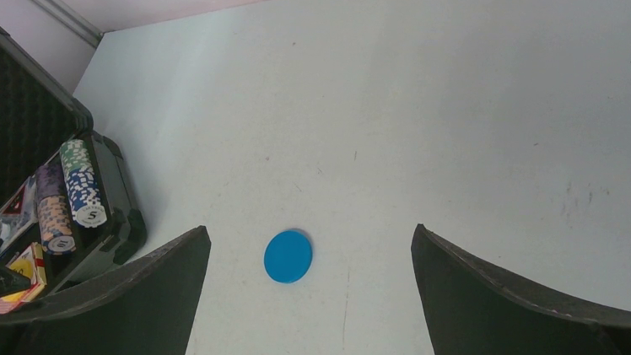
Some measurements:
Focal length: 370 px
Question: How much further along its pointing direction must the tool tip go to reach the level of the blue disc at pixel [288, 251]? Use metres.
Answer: Roughly 0.095 metres.

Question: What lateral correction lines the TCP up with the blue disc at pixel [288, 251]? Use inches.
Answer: About 0.8 inches left.

